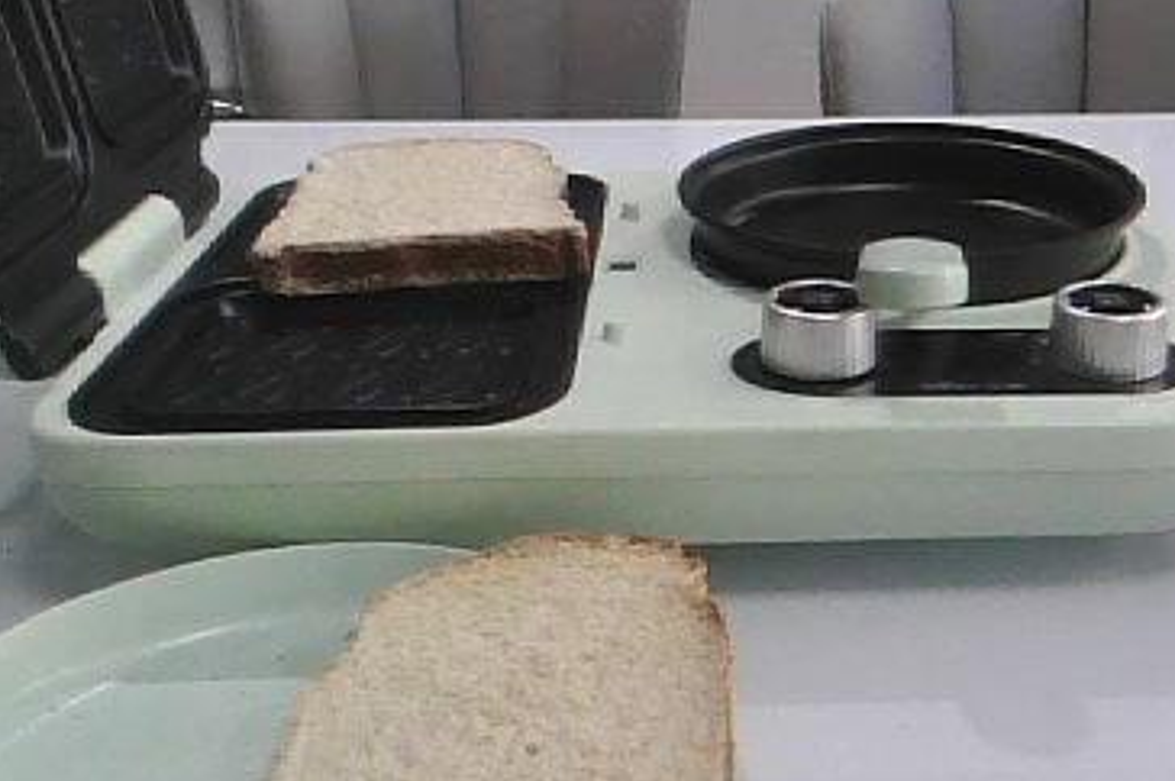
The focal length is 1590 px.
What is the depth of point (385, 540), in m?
0.433
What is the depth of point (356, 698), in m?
0.372
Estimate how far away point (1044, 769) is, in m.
0.386
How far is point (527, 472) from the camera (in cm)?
42.6
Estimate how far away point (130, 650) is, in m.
0.416
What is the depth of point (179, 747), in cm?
38.4
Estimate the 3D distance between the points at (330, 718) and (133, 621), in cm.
8.4
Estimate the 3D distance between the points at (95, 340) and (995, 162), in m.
0.337
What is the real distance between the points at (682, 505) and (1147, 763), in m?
0.138
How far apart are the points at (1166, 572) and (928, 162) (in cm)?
23.0
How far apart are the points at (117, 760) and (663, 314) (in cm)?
21.2
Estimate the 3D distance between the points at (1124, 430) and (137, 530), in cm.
26.8
